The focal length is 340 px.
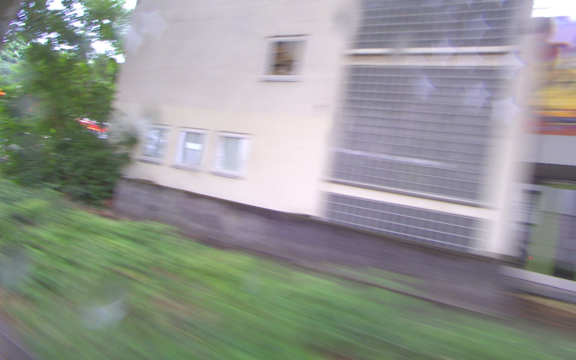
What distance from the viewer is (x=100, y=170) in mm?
10831

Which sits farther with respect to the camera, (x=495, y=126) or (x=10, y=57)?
(x=10, y=57)

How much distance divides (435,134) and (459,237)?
2249 millimetres

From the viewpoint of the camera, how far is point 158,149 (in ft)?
38.2

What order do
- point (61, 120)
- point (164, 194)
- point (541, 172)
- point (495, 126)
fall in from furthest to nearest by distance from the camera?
point (61, 120) → point (164, 194) → point (541, 172) → point (495, 126)

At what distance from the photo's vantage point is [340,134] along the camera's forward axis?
8925 millimetres

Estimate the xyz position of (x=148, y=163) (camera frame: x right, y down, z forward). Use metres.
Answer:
(-4.55, -0.52, 11.59)

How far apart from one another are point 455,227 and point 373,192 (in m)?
1.95

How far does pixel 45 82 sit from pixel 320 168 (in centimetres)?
966

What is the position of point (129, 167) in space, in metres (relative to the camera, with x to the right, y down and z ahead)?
(-5.35, -0.41, 12.01)

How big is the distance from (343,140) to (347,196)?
4.44ft

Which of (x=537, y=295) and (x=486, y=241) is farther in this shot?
(x=537, y=295)

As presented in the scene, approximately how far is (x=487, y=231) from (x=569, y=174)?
250 centimetres

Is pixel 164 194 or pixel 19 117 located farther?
pixel 19 117

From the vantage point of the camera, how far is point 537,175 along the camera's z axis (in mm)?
8039

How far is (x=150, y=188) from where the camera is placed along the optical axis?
31.8 ft

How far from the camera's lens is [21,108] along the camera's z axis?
14.6 metres

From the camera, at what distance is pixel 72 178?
12.4 m

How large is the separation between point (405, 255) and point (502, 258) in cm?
151

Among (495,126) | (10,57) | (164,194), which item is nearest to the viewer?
(495,126)

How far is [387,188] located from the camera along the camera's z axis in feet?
26.1

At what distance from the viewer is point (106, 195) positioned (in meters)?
11.0

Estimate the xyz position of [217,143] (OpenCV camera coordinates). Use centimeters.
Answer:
(-210, -104, 1044)
